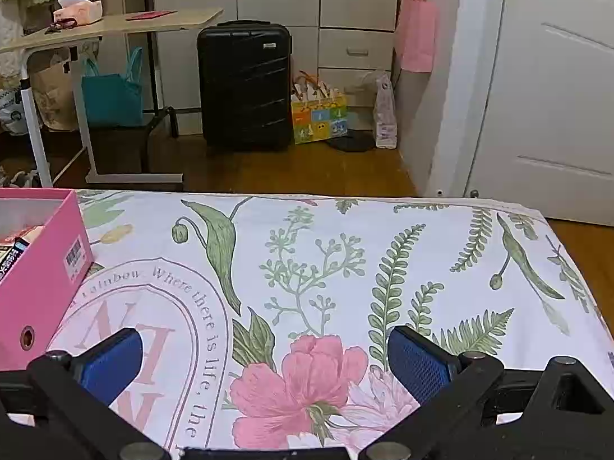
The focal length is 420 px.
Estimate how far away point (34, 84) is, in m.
1.449
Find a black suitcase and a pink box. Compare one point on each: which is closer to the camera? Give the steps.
Black suitcase: at (243, 58), depth ≈ 150.0 cm
Pink box: at (12, 329), depth ≈ 33.7 cm
Comparison: 33.7 < 150.0
Closer: pink box
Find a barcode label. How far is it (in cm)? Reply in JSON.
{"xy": [74, 258], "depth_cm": 46.6}
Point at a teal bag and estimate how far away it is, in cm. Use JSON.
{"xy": [112, 98], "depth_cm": 150.8}
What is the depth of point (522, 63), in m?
1.059
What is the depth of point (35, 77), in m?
1.421
